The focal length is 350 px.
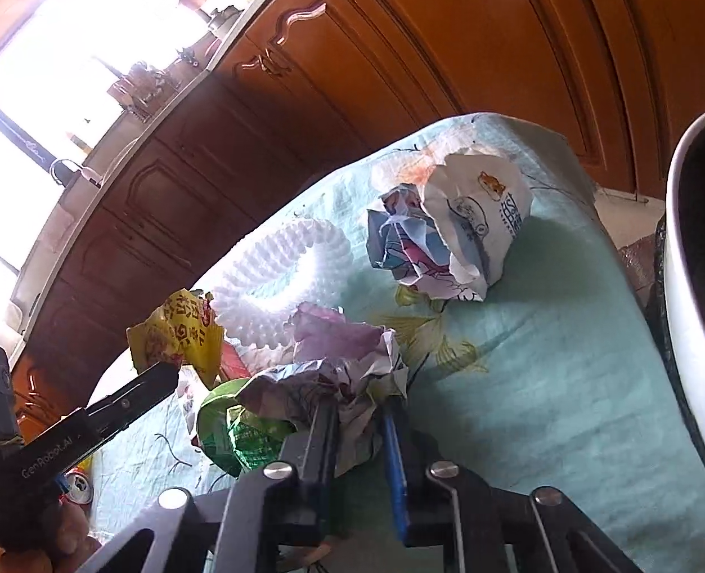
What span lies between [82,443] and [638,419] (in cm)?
22.8

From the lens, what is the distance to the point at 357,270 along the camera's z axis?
0.653ft

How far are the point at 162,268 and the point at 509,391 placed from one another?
4.873 ft

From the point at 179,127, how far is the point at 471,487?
148.8cm

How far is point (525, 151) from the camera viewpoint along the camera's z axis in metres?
0.18

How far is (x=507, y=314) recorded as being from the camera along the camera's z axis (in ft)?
0.40

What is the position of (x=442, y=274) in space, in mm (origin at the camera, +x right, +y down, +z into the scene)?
(36, -5, 135)

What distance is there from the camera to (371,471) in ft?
0.40

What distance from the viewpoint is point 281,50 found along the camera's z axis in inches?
32.32

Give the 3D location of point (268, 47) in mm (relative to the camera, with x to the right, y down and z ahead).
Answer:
(-250, -719, 832)

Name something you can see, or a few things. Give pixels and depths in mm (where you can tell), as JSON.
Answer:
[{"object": "white foam fruit net", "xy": [281, 272]}, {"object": "white-rimmed trash bin", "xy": [697, 323]}, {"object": "red can", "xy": [79, 486]}, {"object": "green foil bag", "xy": [236, 435], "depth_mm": 119}]

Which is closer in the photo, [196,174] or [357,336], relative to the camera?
[357,336]

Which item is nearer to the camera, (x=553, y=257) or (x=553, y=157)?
(x=553, y=257)

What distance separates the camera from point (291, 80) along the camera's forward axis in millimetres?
943

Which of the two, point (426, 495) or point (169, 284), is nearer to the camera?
point (426, 495)

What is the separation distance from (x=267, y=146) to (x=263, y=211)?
0.29 metres

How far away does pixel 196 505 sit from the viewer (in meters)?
0.07

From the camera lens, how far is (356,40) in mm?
652
